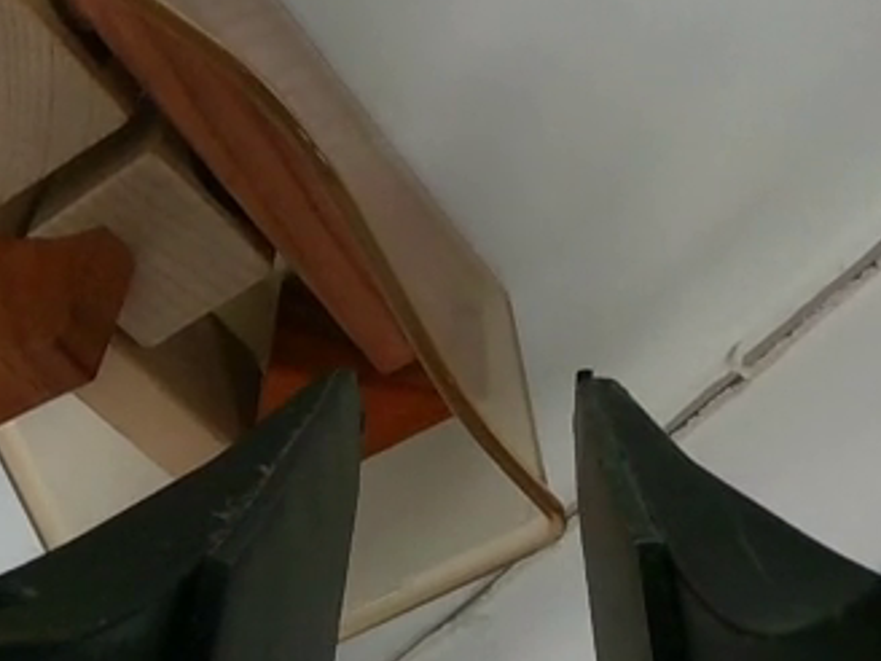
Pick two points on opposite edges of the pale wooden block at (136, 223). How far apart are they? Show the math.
Physical size ≈ 3.2 cm
Opposite edges: (86, 170), (217, 309)
Size in the image = √((217 − 86)² + (309 − 170)²) = 191 px
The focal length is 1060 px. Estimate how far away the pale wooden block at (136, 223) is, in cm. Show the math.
Depth = focal length × physical size / size in the image = 1060 × 3.2 / 191 = 17.8 cm
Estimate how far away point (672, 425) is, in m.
0.257
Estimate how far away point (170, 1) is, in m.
0.137
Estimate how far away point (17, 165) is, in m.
0.167
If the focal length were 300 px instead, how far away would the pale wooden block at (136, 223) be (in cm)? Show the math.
Depth = focal length × physical size / size in the image = 300 × 3.2 / 191 = 5.0 cm
